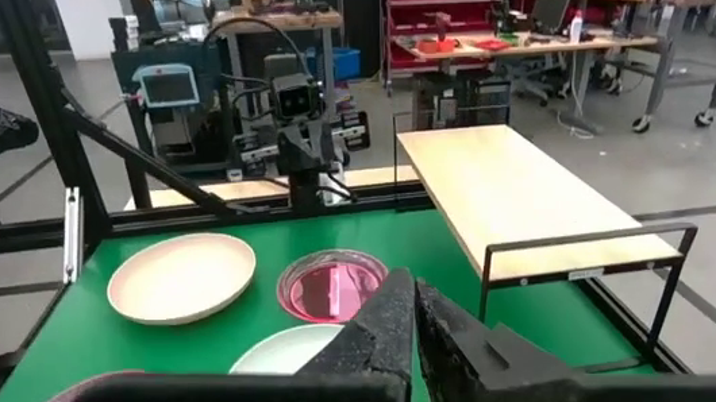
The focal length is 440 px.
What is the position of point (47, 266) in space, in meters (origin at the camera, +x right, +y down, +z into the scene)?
(-1.605, 0.340, 2.265)

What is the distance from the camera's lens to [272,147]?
58.4 centimetres

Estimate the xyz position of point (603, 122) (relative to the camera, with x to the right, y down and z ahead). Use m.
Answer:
(1.893, -0.609, 3.365)

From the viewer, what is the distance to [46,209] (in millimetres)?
2737

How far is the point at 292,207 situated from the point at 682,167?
2798 mm

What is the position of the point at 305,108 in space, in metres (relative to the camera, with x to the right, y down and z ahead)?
(-0.068, -0.121, 0.581)

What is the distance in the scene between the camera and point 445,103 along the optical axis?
2.739m

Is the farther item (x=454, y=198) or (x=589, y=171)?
(x=589, y=171)

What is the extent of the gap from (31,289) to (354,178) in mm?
1998

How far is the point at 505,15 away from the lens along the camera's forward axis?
3.253 metres

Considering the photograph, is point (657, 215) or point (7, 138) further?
point (657, 215)

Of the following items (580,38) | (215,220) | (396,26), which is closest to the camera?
(215,220)

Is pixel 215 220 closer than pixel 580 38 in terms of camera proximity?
Yes

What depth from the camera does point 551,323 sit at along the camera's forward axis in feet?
1.718

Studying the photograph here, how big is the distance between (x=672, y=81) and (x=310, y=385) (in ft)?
12.782

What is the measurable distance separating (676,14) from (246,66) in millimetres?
2822

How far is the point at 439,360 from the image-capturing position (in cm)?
7.9

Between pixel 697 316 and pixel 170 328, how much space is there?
182.0 centimetres

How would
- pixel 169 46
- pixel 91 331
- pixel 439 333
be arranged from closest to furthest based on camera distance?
pixel 439 333 → pixel 91 331 → pixel 169 46

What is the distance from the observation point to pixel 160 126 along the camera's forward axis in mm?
2778

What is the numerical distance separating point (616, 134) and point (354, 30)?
8.050 ft

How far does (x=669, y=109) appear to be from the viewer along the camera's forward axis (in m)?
3.522

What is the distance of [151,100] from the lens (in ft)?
8.254
